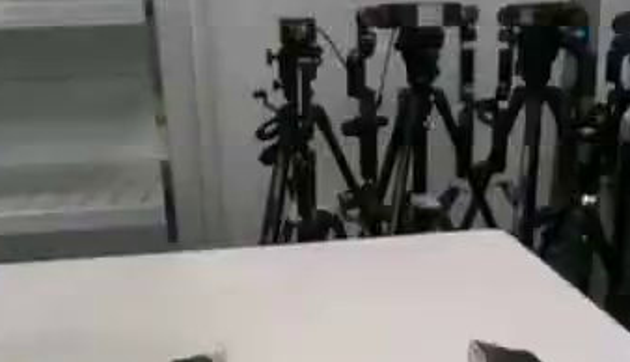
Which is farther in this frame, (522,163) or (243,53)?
(243,53)

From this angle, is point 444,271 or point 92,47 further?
point 92,47

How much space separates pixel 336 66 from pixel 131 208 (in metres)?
0.766

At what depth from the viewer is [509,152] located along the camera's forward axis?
1561 mm

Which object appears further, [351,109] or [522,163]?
[351,109]

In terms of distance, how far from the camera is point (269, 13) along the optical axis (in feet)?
5.553

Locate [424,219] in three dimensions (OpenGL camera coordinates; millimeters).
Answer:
(250, -89, -1402)

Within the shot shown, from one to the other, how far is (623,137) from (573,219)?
257 millimetres

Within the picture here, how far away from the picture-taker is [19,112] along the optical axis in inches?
59.26

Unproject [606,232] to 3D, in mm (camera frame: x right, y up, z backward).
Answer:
(676, -119, -1393)

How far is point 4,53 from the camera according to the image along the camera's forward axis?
1.474 metres

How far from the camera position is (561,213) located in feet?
4.419

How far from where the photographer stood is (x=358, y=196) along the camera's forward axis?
4.420ft

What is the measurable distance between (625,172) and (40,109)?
1.374 metres

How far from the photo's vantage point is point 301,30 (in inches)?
46.42

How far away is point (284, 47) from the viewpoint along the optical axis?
1258mm

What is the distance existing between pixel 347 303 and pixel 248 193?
1.179 meters

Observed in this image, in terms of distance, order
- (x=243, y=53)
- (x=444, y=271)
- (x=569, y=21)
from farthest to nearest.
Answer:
(x=243, y=53) > (x=569, y=21) > (x=444, y=271)

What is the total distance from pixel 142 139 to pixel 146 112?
0.065m

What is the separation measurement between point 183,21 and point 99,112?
305 mm

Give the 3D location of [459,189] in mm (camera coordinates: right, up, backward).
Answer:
(357, -22, -1511)

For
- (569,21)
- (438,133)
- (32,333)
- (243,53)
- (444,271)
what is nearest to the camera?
(32,333)

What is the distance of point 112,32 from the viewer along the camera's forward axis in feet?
4.877
